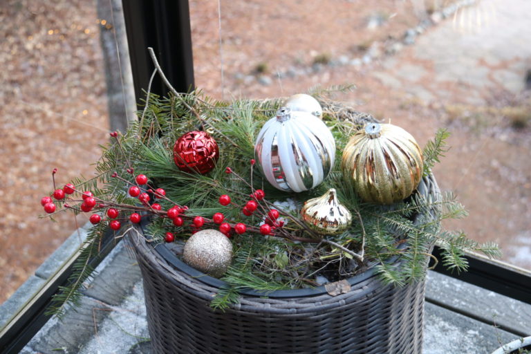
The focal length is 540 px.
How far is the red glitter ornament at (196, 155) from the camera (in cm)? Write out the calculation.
Endpoints: (172, 152), (219, 152)
Actual size: about 7.8 cm
Size in pixels = 219 - 172 = 47 px
Depth = focal length * actual size / size in pixels = 540 * 7.8 / 47 = 89.6 cm
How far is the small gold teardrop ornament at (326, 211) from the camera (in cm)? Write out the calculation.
Endpoints: (314, 197), (337, 234)
Actual size: about 6.4 cm
Size in pixels = sqrt((337 - 314)^2 + (234 - 197)^2) = 44 px
Depth = focal length * actual size / size in pixels = 540 * 6.4 / 44 = 78.5 cm
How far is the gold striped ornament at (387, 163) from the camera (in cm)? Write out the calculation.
Endpoints: (340, 164), (423, 164)
Actual size: about 12.9 cm
Size in pixels = 423 - 340 = 83 px
Depth = focal length * actual size / size in pixels = 540 * 12.9 / 83 = 83.9 cm
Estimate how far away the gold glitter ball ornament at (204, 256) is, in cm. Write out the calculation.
Endpoints: (186, 241), (231, 263)
Actual size: about 7.2 cm
Size in pixels = sqrt((231 - 186)^2 + (263 - 241)^2) = 50 px
Depth = focal length * actual size / size in pixels = 540 * 7.2 / 50 = 77.8 cm
